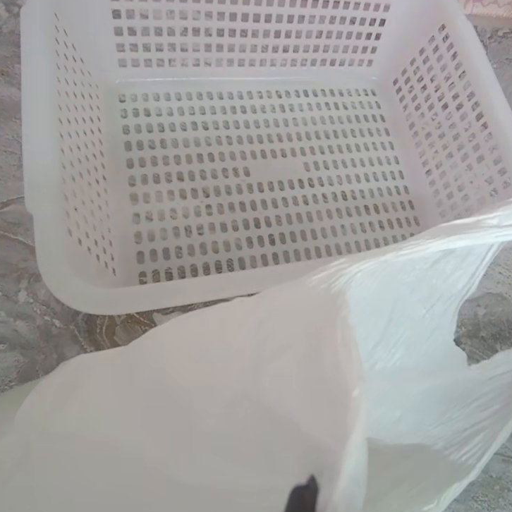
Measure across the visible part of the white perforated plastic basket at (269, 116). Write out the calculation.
True span ≈ 35.6 cm
Edges: (23, 138), (490, 67)
Span in pixels = √((490 − 23)² + (138 − 67)²) = 472 px
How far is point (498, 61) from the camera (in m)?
0.588
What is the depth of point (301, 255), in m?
0.409
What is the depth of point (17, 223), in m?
0.358
